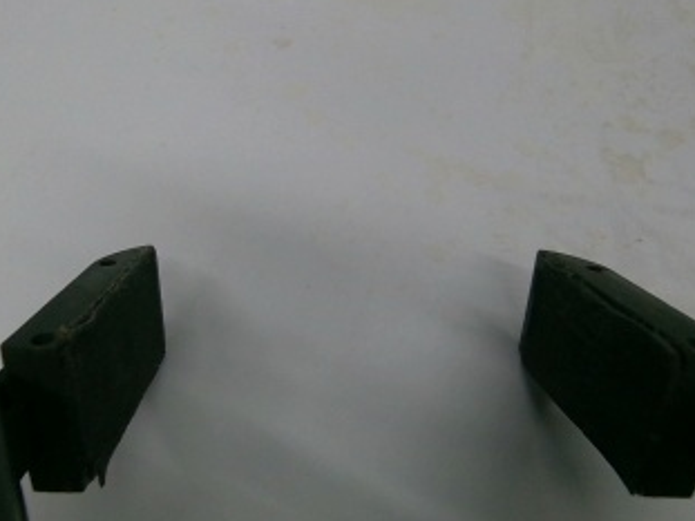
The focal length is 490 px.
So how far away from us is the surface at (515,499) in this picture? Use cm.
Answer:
9.6 cm
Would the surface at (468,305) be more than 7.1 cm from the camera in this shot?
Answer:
Yes
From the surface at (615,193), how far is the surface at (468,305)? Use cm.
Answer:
5.3 cm
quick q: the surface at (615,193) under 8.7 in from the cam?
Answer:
Yes
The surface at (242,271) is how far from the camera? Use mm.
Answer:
111 mm
